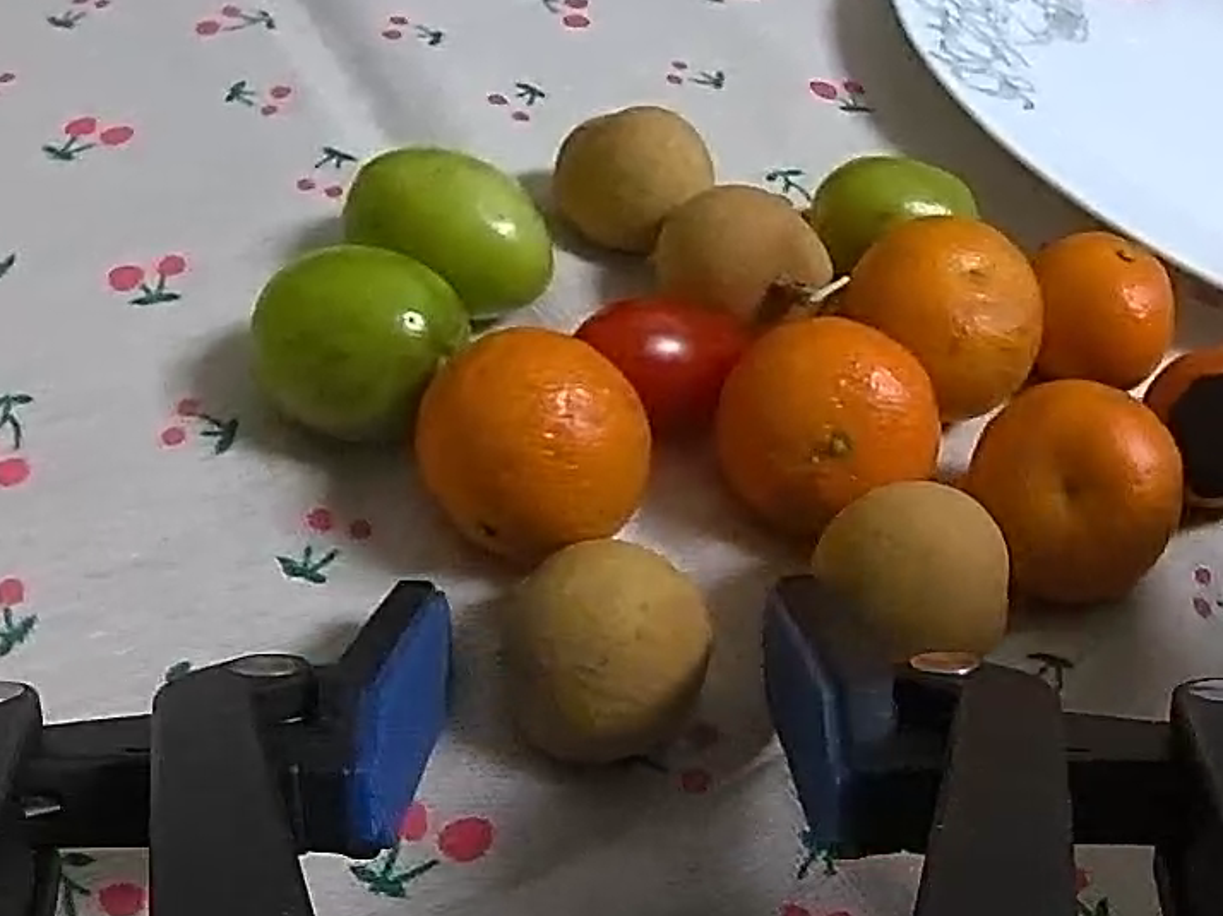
If this photo were flipped top-to-bottom, on which side would the green fruit @ (355, 329) appear, right or left?
left
Sweeping the red cherry tomato @ (679, 351) farther from the green fruit @ (355, 329): fingers go on which side of the red cherry tomato @ (679, 351), right or left, in the camera view?
left
